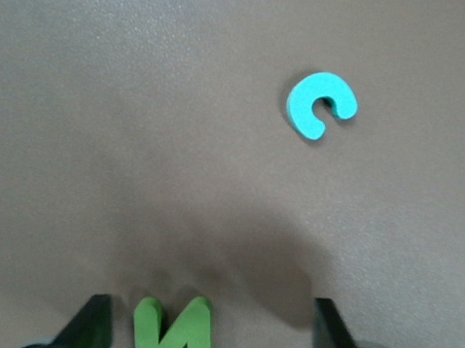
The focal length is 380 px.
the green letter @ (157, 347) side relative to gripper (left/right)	Left.
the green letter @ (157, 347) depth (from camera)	15.0 centimetres.
